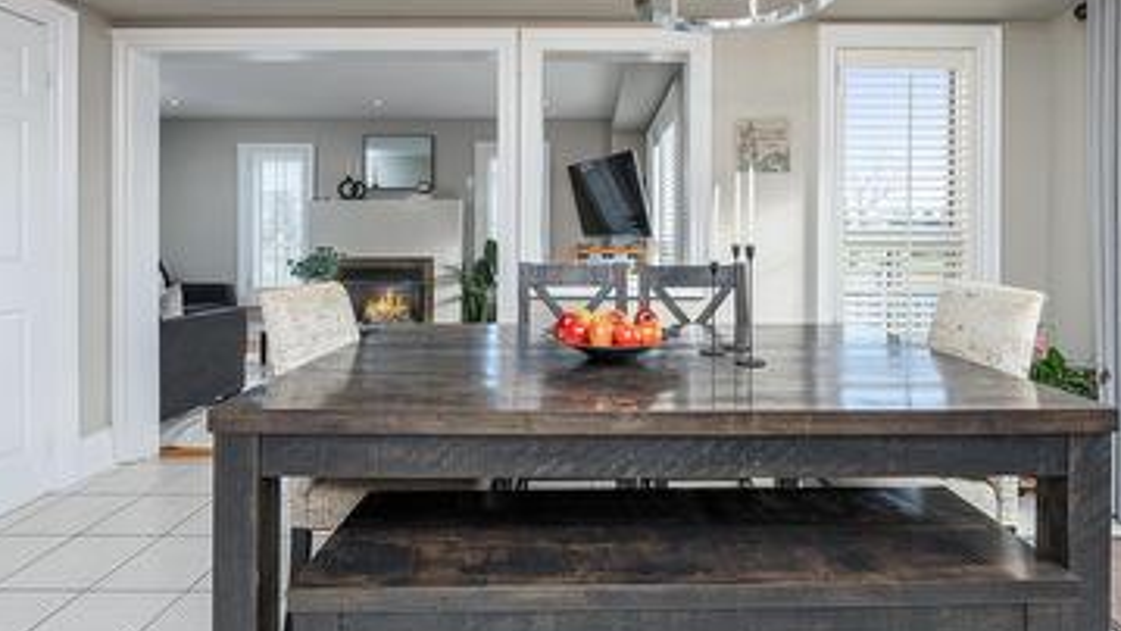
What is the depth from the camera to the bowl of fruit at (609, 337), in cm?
217.2
